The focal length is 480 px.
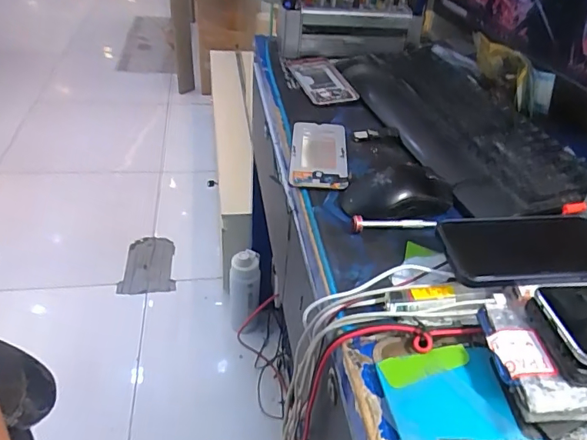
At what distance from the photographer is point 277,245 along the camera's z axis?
121.9 centimetres

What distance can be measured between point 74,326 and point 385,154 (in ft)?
4.284

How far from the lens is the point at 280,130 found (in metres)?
0.743

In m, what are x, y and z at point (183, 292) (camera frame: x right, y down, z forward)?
(-0.350, 0.232, 1.544)

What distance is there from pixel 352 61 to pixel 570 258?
1.861 feet

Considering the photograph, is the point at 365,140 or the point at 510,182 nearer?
the point at 510,182

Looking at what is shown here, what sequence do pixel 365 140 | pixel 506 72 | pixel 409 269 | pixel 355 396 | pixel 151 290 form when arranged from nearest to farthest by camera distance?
pixel 355 396, pixel 409 269, pixel 365 140, pixel 506 72, pixel 151 290

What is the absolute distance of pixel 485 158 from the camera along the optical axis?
0.578 m

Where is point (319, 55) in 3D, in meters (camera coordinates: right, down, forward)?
(0.051, -0.316, 0.917)

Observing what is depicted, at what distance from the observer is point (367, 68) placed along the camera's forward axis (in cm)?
87.5

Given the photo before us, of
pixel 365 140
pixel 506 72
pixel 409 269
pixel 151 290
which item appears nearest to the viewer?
pixel 409 269

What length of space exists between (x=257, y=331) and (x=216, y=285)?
229 mm

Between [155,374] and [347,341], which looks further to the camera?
[155,374]

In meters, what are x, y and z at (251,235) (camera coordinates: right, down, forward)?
(-0.111, 0.043, 1.300)

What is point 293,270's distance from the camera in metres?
1.205

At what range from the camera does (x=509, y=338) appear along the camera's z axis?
0.353 metres

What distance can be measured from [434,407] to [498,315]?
3.57 inches

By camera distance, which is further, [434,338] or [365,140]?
[365,140]

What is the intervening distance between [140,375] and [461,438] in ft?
4.795

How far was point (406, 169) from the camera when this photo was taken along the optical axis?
21.29 inches

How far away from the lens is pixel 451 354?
380mm

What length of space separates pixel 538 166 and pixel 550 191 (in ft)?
0.160

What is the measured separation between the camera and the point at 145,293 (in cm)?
152.3
